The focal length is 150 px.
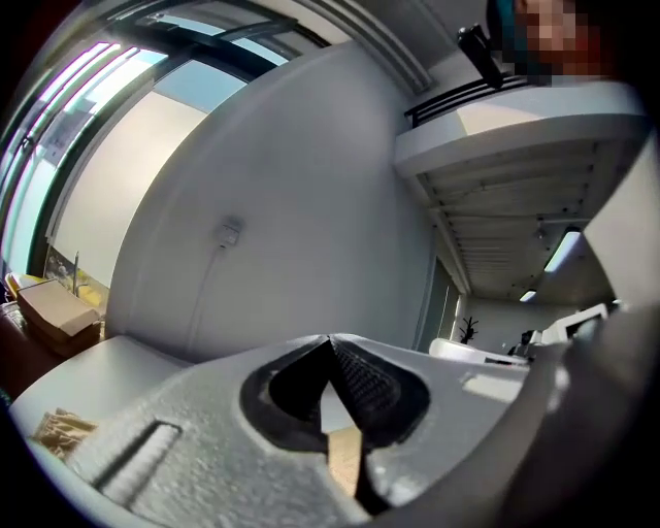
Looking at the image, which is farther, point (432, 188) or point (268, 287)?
point (432, 188)

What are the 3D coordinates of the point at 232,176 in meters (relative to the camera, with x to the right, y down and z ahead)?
(-0.397, -0.343, 0.539)

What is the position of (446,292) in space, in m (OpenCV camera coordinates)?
(2.503, 0.696, 2.831)

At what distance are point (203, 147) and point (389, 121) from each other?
1.73 meters

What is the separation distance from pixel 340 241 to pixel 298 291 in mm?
359

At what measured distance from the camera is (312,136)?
0.75 m

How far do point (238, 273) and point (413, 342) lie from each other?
1825mm

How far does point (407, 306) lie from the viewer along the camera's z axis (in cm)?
136.5

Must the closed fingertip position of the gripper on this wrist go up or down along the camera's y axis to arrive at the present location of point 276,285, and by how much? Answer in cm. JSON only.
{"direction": "down", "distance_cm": 5.7}

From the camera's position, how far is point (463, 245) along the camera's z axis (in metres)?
2.24

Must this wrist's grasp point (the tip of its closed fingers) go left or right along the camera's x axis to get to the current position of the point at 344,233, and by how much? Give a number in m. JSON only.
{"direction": "right", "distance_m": 0.085}

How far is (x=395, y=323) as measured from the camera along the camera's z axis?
1232 millimetres

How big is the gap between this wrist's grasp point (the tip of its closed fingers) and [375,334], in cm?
113.1

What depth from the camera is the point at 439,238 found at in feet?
6.54

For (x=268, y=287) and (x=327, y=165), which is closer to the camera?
(x=268, y=287)

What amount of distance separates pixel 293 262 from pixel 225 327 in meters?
0.40

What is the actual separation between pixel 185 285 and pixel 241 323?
10.40 inches

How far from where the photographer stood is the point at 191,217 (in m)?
0.46

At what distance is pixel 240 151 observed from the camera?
54.4 cm

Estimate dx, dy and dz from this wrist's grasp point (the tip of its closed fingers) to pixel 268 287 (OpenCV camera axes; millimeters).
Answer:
(-264, 64, 525)

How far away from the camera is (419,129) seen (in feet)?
3.44

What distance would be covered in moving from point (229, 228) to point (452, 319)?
5.02 meters

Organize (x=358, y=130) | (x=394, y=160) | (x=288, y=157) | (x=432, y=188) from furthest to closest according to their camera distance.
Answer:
(x=432, y=188), (x=394, y=160), (x=358, y=130), (x=288, y=157)

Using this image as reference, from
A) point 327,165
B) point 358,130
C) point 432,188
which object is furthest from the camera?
point 432,188

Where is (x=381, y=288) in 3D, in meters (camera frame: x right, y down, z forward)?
(0.380, 0.207, 1.089)

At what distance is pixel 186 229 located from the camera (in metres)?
0.45
